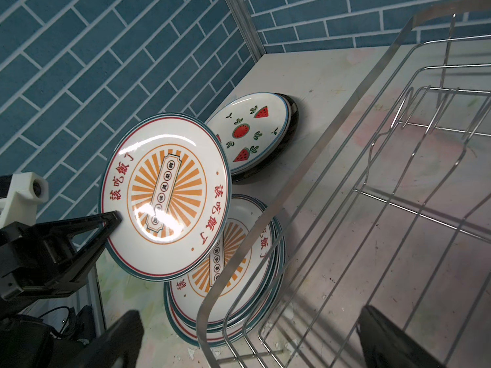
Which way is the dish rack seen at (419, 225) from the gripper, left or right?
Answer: That's right.
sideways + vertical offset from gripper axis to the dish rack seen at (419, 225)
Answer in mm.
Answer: It's 193 mm right and 52 mm down in the gripper's frame.
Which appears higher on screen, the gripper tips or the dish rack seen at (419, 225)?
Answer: The dish rack seen at (419, 225) is higher in the image.
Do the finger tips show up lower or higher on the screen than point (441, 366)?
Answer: The finger tips are higher in the image.
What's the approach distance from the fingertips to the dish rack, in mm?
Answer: About 139 mm, forward only.
